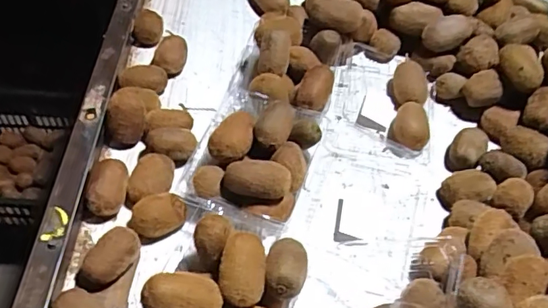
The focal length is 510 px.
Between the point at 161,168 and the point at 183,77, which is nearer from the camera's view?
the point at 161,168

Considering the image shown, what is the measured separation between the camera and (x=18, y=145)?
52.26 inches

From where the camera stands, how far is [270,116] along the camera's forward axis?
0.555 m

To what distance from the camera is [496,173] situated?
23.91 inches

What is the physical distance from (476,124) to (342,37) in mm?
218

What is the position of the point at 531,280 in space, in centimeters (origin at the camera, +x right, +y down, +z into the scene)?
(19.3, 9.5, 38.5)

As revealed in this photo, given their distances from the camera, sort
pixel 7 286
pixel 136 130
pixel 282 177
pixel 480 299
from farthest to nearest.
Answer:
pixel 7 286
pixel 136 130
pixel 282 177
pixel 480 299

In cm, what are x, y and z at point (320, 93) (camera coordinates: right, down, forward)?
(5.5, -7.2, 60.4)

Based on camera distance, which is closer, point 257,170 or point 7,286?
point 257,170

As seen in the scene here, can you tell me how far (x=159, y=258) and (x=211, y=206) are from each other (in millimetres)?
74

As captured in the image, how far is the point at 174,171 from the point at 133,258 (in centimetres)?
11.8

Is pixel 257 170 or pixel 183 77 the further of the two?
pixel 183 77

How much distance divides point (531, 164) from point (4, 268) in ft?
3.904

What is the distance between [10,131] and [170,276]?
44.56 inches

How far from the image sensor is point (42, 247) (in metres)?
0.478

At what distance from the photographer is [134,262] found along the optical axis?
0.498 metres

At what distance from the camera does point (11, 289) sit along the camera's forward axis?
126.2 cm

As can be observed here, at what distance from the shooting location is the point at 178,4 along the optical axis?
2.669ft

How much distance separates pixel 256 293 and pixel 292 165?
0.470ft

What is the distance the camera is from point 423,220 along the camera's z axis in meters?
0.588

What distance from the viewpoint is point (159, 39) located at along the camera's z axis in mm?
710

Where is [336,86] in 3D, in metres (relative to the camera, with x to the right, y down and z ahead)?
(0.086, -0.092, 0.701)

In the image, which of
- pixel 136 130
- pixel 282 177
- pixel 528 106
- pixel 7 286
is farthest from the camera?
pixel 7 286
